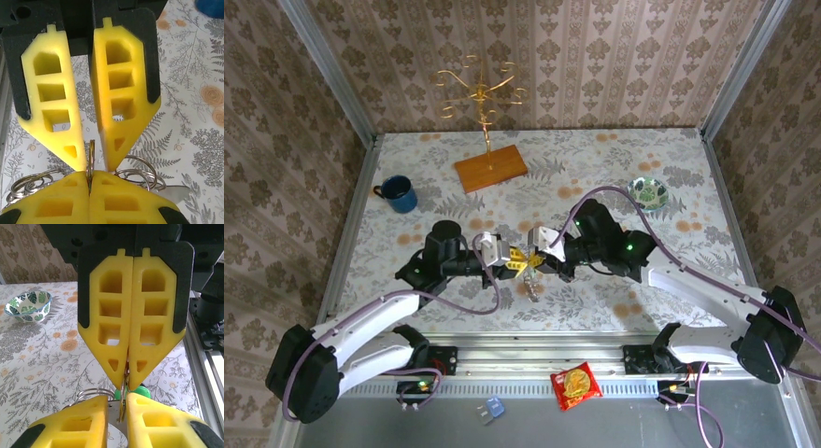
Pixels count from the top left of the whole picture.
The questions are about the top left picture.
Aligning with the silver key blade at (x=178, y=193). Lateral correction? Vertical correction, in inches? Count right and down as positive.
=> (4.6, 6.1)
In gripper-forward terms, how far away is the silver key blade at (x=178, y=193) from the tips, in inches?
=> 5.1
